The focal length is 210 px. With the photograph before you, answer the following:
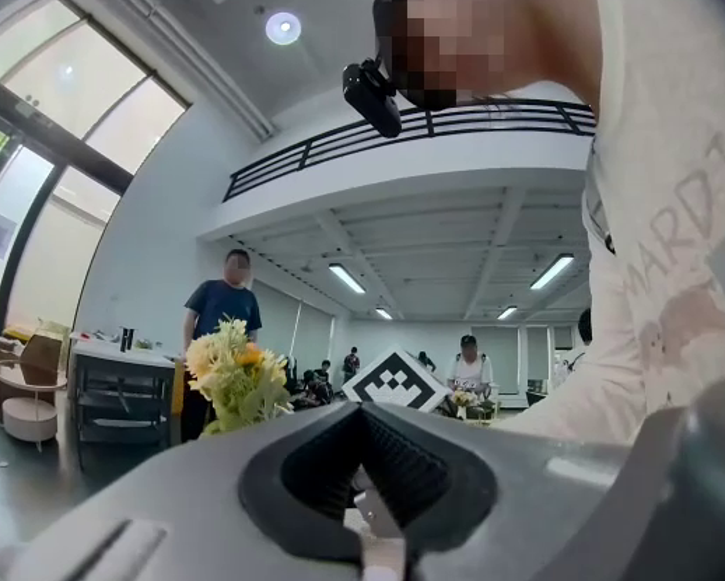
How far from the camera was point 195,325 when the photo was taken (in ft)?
3.99

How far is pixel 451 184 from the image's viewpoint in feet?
4.64

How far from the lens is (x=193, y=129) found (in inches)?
74.15

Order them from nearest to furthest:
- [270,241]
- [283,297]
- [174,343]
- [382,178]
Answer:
[382,178] < [174,343] < [270,241] < [283,297]

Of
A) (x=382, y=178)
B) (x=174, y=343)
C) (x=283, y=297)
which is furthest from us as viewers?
(x=283, y=297)

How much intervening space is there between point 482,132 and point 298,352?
4.40 metres

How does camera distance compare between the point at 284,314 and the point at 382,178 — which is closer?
the point at 382,178

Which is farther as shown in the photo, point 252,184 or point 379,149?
point 252,184

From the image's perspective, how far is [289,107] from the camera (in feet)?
7.91

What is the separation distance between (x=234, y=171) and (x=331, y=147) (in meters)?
1.69

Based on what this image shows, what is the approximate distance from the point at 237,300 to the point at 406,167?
1.59 m

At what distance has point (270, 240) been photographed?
108.41 inches

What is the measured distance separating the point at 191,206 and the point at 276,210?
53.96 inches

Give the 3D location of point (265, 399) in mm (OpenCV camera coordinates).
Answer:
(-106, 119, 200)

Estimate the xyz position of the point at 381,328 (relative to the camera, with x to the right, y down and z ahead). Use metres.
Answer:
(0.456, 0.907, 4.974)

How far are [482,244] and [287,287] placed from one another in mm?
3264

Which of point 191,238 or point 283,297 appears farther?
point 283,297

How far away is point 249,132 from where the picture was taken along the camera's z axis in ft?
8.81

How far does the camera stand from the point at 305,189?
1760mm

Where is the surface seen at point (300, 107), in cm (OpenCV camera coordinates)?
(-86.6, -263.7, 240.8)

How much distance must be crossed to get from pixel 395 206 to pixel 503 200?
101.9 centimetres

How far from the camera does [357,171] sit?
5.278 feet

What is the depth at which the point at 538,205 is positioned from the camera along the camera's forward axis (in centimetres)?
160.0
